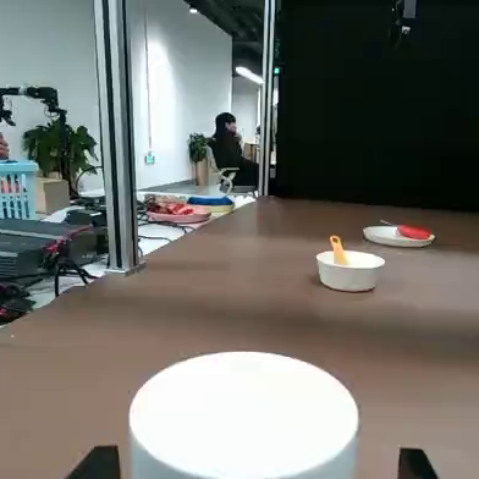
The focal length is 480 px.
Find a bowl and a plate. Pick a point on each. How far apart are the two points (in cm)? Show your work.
Bowl: at (353, 277), depth ≈ 79.0 cm
Plate: at (380, 235), depth ≈ 120.0 cm
Offset in the image plane ≈ 17.9 cm
Depth offset = 120.0 − 79.0 = 41.0 cm
Straight-line distance = √(offset in the image plane² + depth offset²) = √(17.9² + 41.0²) = 44.7 cm
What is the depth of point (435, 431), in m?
0.425
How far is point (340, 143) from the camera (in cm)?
183.8
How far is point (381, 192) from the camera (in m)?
1.867
